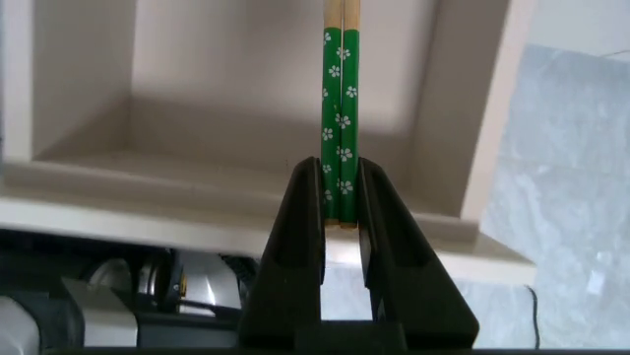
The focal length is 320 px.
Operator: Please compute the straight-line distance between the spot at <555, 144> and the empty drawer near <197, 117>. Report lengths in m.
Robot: 0.827
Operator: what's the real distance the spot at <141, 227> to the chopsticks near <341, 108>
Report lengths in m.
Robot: 0.162
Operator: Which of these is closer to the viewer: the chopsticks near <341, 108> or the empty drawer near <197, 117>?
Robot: chopsticks
